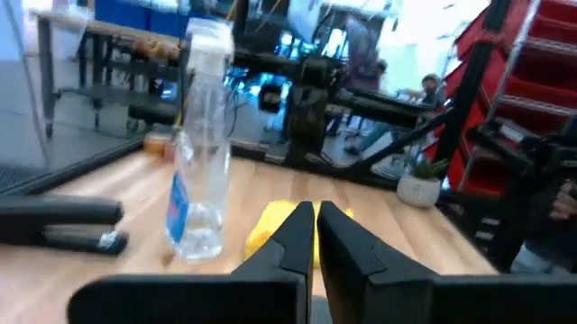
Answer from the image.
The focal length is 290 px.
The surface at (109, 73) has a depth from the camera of 3.36 m.
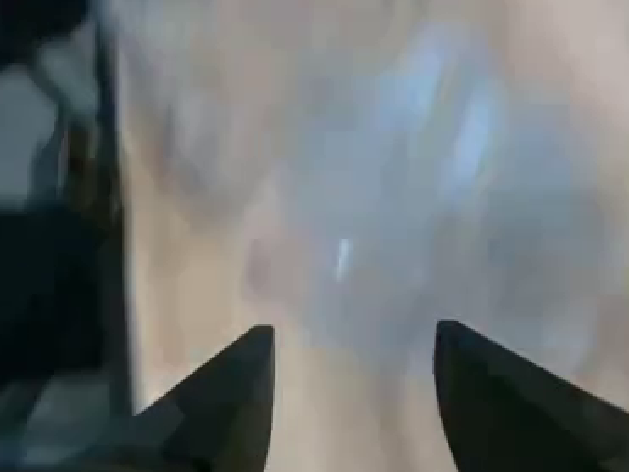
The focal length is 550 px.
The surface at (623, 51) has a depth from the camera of 0.26 m.
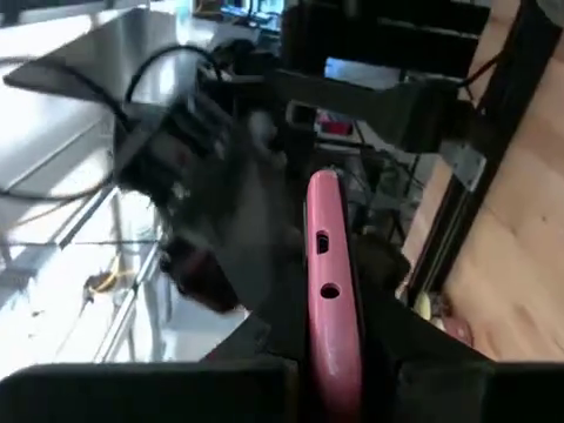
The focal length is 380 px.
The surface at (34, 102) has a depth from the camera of 3.59 m.
